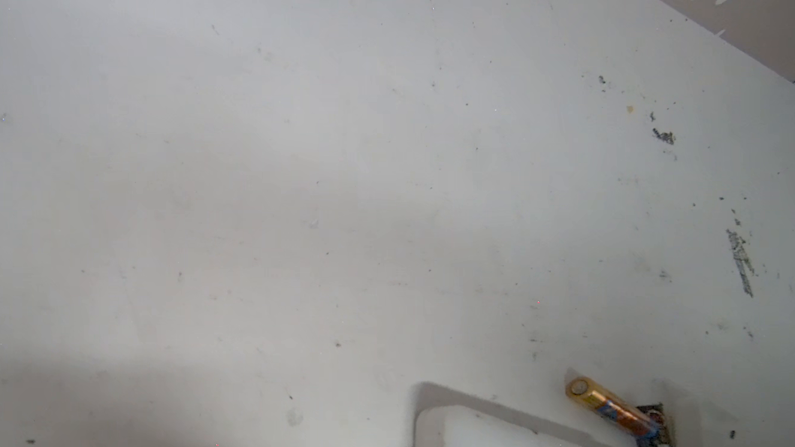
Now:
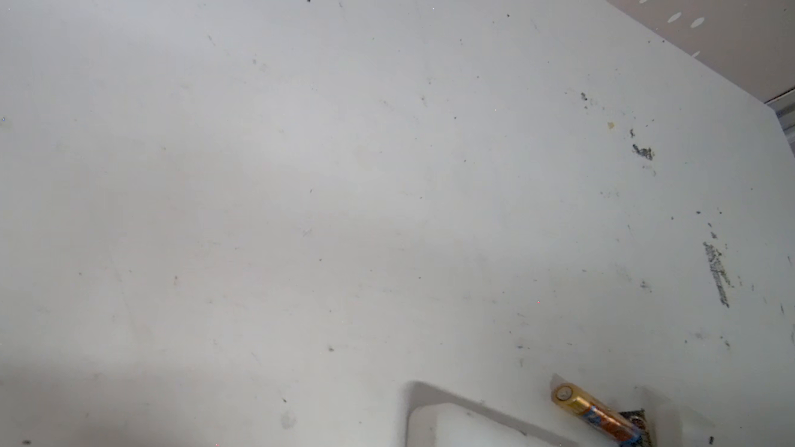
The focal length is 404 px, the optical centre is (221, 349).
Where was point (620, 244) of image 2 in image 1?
[638, 232]
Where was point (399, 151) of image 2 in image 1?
[408, 140]
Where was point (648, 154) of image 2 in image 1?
[669, 138]
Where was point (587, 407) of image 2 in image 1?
[603, 401]
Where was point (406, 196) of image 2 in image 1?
[416, 186]
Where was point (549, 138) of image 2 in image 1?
[564, 124]
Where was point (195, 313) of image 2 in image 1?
[199, 309]
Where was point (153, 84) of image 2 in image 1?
[155, 76]
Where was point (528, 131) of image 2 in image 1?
[543, 117]
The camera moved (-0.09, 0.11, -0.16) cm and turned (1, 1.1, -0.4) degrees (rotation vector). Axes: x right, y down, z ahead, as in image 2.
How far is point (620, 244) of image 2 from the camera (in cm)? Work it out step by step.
Match in image 1: (638, 232)
Lens distortion: small
With the camera's turn undone = (638, 232) rotated by (-1, -1.1, 0.4) degrees = (621, 245)
Disparity in x = 621 - 620 = 1 px, too small to triangulate
Estimated depth ≈ 23.3 cm
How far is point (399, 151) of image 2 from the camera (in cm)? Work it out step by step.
Match in image 1: (408, 140)
Lens distortion: small, but non-square pixels can throw off triangulation
Estimated depth ≈ 17.6 cm
